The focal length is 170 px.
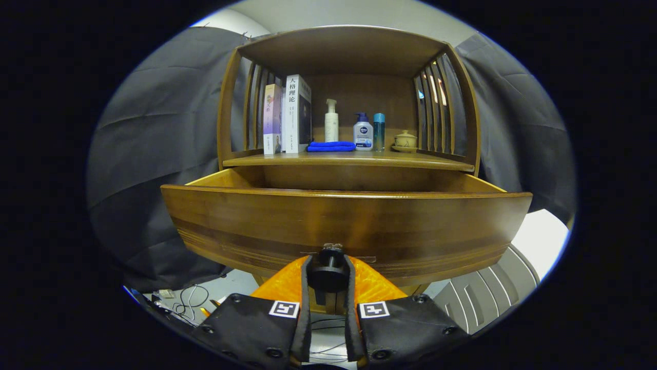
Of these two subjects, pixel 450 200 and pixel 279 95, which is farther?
pixel 279 95

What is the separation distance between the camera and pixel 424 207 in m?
0.129

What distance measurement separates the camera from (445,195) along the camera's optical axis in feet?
0.413

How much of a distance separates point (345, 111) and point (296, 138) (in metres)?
0.272

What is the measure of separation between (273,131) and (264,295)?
1.487ft

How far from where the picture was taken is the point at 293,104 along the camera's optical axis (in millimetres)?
394

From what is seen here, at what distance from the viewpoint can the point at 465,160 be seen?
0.267m

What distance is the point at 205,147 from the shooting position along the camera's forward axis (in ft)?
2.281

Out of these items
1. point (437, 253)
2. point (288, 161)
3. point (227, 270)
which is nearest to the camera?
point (437, 253)

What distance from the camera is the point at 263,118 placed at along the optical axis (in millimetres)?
428

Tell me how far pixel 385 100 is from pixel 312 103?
0.284 meters

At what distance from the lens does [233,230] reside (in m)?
0.169

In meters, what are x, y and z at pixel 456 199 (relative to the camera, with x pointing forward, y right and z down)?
(0.122, 0.111, 0.008)

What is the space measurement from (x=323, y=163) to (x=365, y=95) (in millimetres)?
460

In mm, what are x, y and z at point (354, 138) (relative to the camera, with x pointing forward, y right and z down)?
(498, 68, -191)

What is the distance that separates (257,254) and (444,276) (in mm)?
240

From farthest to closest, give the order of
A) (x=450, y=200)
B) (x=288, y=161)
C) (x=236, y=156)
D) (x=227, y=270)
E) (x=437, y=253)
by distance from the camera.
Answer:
(x=227, y=270) > (x=236, y=156) > (x=288, y=161) > (x=437, y=253) > (x=450, y=200)

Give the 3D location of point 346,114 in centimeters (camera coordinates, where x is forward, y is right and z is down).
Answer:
(57.4, 4.9, -33.3)

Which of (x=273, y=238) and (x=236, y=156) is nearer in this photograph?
(x=273, y=238)

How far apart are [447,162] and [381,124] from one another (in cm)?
28.2

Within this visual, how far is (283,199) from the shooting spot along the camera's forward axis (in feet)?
0.472

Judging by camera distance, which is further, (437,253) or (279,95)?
(279,95)

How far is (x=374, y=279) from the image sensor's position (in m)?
0.098
